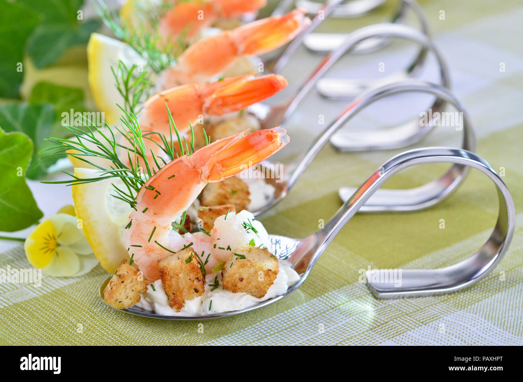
Tell me the distance from the camera to the cooked prawn at <186, 190>. Give it in mm. 221 mm.
Estimate depth: the silver appetizer spoon at <410, 278>. Give it in mm. 248 mm.
I need to know: is the dill sprig at <114, 153> over 110 mm from the camera? Return a boolean. True
Using depth, how far is the orange shrimp tail at <206, 100> from the lemon wedge at <102, 217>, in mm? 53 mm.
Could you estimate how far the toasted crouton at <181, 277> is from the camera, in mm? 222 mm.
The lemon wedge at <102, 217> or the point at <195, 59>, which one's closer? The lemon wedge at <102, 217>.
